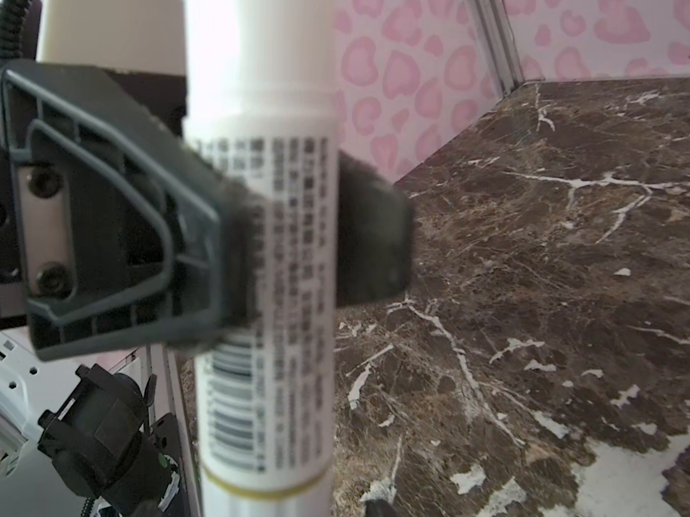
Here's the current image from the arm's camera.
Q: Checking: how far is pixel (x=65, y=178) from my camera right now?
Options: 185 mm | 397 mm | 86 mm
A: 86 mm
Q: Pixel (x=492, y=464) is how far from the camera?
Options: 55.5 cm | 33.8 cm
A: 33.8 cm
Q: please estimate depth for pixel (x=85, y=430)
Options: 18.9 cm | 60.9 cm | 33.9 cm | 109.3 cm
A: 33.9 cm
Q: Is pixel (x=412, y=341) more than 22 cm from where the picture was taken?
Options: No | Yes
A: Yes
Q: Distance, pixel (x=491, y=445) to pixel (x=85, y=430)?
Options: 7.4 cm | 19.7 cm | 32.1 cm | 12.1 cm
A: 32.1 cm
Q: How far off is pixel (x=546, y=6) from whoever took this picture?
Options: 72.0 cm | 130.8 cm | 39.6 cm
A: 72.0 cm
